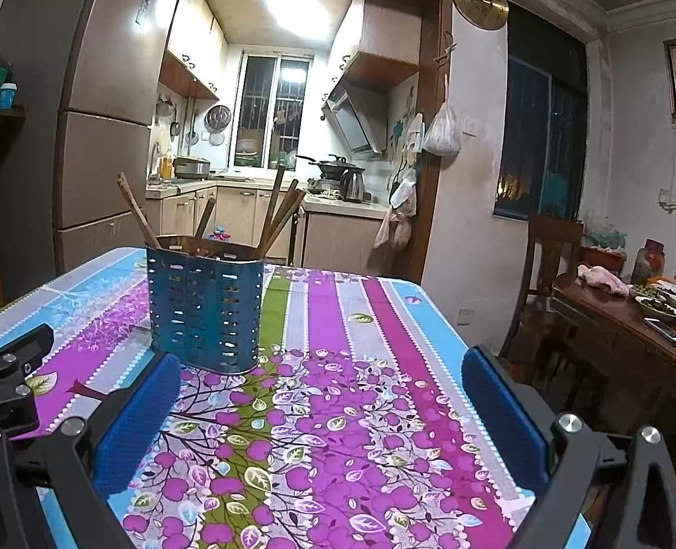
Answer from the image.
which is deeper the point at (593,381) or the point at (267,138) -> The point at (267,138) is the farther one.
The point at (262,152) is further than the point at (240,3) by how much, in metres? -> Roughly 1.47 m.
What is the distance between the camera and the point at (373,238), in metres? -> 1.88 m or so.
How far does the point at (283,144) lie from the point of view of this shot, in metres? -> 3.52 m, roughly.
Say the depth of the point at (276,347). Answer in metres. -> I'd say 0.46 m.
